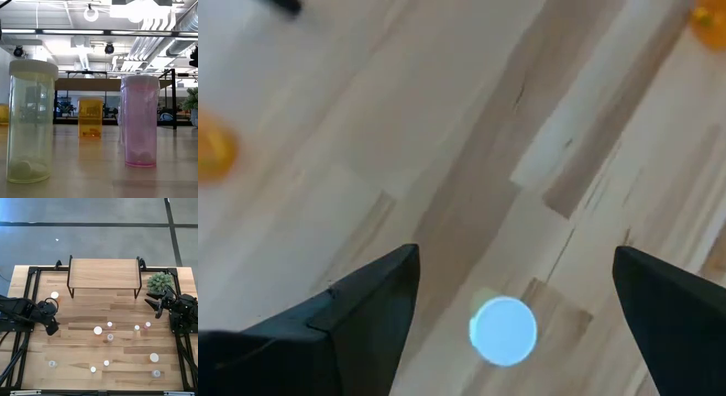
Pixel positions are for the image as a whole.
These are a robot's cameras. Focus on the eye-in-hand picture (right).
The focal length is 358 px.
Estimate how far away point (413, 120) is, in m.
0.209
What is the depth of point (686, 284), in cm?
7.9
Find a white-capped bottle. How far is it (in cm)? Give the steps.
Pixel: (503, 329)
Edges: (469, 318), (536, 342)
Span in pixels = √((536 − 469)² + (342 − 318)²) = 71 px
Real span ≈ 4.0 cm
Depth = focal length × real span / span in pixels = 358 × 4.0 / 71 = 20.2 cm
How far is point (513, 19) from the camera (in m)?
0.225
